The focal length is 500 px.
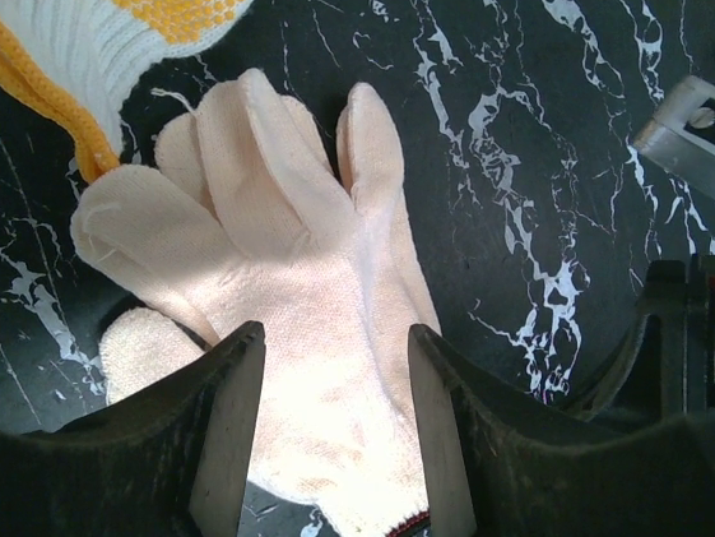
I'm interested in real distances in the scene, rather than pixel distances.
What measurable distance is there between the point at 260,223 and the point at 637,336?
13.0cm

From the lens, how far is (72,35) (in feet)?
0.49

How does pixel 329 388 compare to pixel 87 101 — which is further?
pixel 329 388

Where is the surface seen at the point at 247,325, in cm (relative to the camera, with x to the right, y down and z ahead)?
(-3.1, 1.6, 13.9)

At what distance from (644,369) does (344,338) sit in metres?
0.10

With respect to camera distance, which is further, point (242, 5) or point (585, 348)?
point (585, 348)

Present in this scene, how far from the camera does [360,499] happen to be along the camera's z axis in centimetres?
22.0

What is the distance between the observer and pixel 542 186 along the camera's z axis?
0.28 m

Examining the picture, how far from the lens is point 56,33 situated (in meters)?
0.14

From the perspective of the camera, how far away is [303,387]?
19.9 cm

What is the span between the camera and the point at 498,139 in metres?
0.26

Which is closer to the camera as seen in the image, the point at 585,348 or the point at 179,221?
the point at 179,221

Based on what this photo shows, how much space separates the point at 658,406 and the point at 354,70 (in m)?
0.17

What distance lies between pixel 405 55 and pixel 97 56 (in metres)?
0.13

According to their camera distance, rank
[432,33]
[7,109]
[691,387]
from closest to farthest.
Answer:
[691,387] < [7,109] < [432,33]

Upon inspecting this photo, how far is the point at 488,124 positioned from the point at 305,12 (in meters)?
0.11

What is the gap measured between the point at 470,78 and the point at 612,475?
0.24 meters

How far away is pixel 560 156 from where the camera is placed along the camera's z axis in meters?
0.29

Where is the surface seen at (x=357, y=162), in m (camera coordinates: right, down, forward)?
(0.000, -0.045, 0.212)

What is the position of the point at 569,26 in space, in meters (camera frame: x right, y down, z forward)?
(0.116, -0.133, 0.278)

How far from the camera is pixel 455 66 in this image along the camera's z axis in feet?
0.80

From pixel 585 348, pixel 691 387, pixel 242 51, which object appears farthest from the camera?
pixel 585 348

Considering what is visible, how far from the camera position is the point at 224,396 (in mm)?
97
